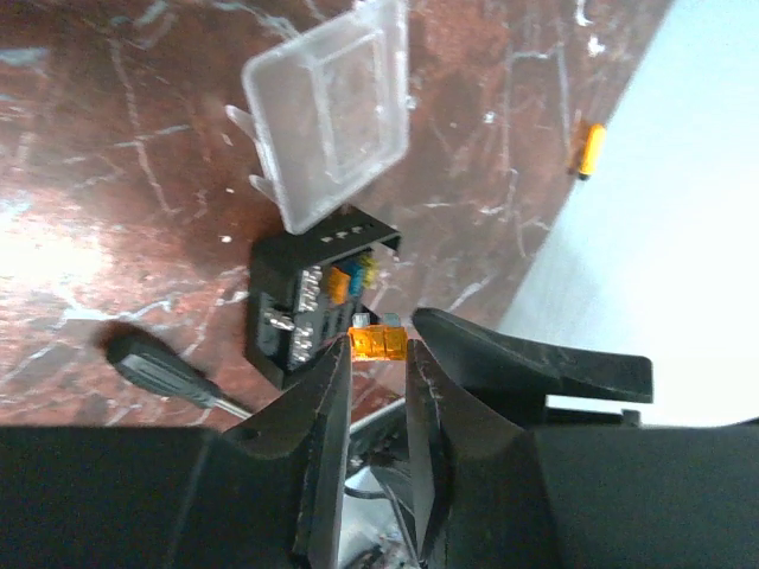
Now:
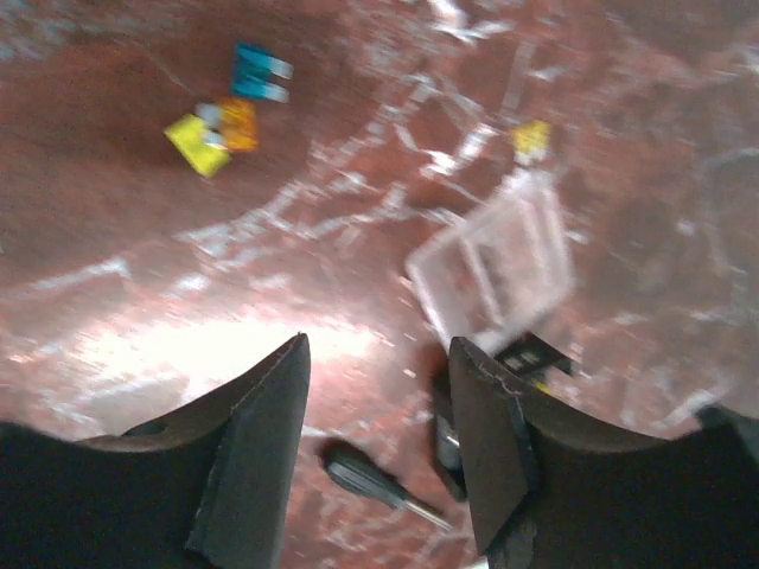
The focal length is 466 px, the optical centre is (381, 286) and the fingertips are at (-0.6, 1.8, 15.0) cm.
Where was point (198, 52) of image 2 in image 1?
out of view
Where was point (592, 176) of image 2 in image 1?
[429, 29]
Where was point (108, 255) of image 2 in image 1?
out of view
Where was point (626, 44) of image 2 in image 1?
out of view
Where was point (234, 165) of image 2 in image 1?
out of view
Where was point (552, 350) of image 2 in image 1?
[380, 224]
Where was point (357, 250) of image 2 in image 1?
[164, 41]
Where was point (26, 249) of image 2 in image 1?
out of view
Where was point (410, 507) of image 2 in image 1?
[221, 405]
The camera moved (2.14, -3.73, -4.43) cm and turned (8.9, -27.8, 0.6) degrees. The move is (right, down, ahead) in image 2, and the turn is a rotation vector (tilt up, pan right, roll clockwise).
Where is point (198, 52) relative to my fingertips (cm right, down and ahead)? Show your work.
Same point in image 1: out of view, so can't triangulate
Depth ≈ 16.6 cm
Right of the camera ≈ -6.6 cm
Down from the camera ≈ -8.5 cm
Offset = (right, down, depth) - fingertips = (-6.6, -8.5, 16.6) - (-0.6, 1.8, 15.0) = (-6.0, -10.3, 1.6) cm
Between the fingers? no
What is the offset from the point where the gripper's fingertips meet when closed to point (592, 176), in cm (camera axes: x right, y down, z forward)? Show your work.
Same point in image 1: (429, 29)
Lens distortion: small
Without the rotation = (429, 29) rotated by (-8.9, 27.8, -0.6) degrees = (674, 79)
Parallax in y = 79 - 176 = -97 px
Pixels from centre = 79 - 286 = -207 px
Depth = (focal length * move down - pixels from centre * move ahead) / parallax = (466 * (-3.73) - (-207) * (-4.43)) / (-97) = (-1738.18 - 917.01) / (-97) = -2655.19 / (-97) = 27.4 cm
Right of the camera = (x - centre x) * depth / focal length = (592 - 381) * 27.4 / 466 = 12.4 cm
Down from the camera = (y - centre y) * depth / focal length = (176 - 286) * 27.4 / 466 = -6.5 cm
Offset = (right, down, depth) - fingertips = (12.4, -6.5, 27.4) - (-0.6, 1.8, 15.0) = (13.0, -8.3, 12.4) cm
Between the fingers? no
